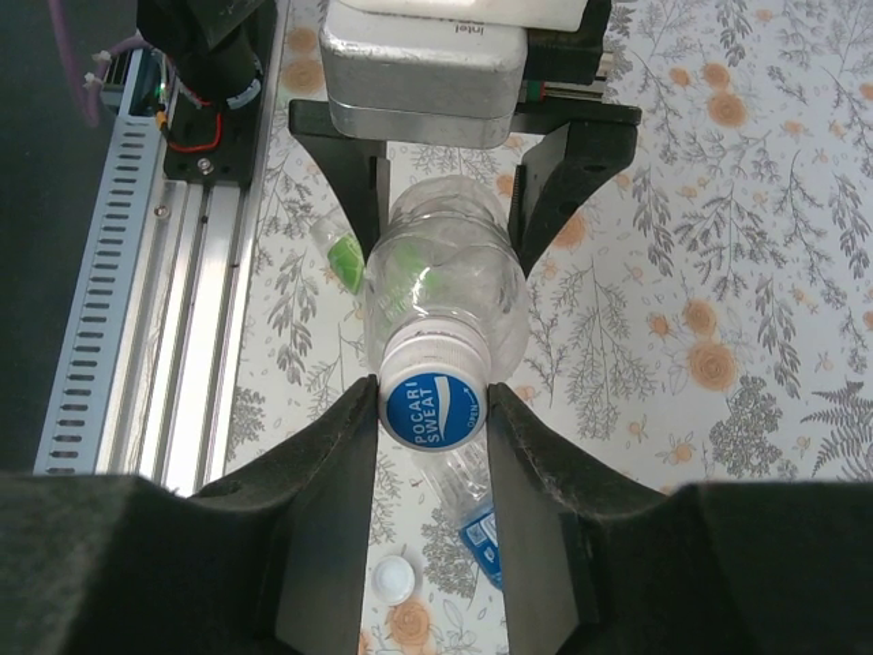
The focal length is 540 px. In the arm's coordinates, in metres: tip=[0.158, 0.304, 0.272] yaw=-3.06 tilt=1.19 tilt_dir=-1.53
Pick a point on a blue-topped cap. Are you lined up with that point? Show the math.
Blue-topped cap: pixel (434, 407)
Going straight down, the gripper lands at: (432, 394)
Offset right in the image ≈ 0.000 m
Offset up in the image ≈ -0.005 m
Image right, in the arm's axes = (cos(yaw), sin(yaw)) = (cos(-3.06), sin(-3.06)) = (-0.997, -0.082)
Image up, in the arm's axes = (-sin(yaw), cos(yaw)) = (0.082, -0.997)
Move = offset right * image right + offset up * image up = 0.000 * (-0.997, -0.082) + (-0.005) * (0.082, -0.997) = (0.000, 0.005) m
New position = tip + move = (0.158, 0.304) + (0.000, 0.005) = (0.158, 0.309) m
Distance to move = sqrt(0.000^2 + 0.005^2) = 0.005 m
Lined up (within 0.02 m)? 0.005 < 0.02, so yes
